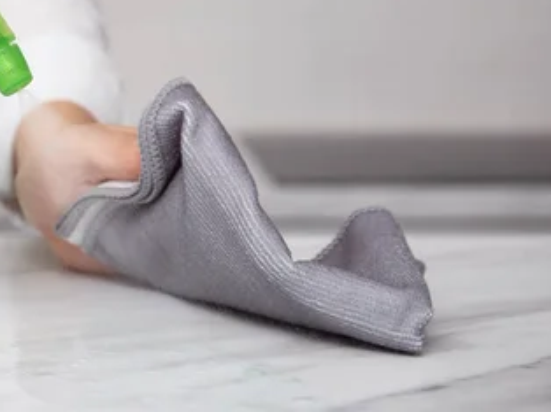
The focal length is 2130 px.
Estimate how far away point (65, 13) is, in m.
1.357
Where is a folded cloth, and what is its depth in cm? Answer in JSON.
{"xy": [243, 241], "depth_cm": 97.5}
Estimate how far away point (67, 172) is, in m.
1.200
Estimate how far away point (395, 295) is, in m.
0.946
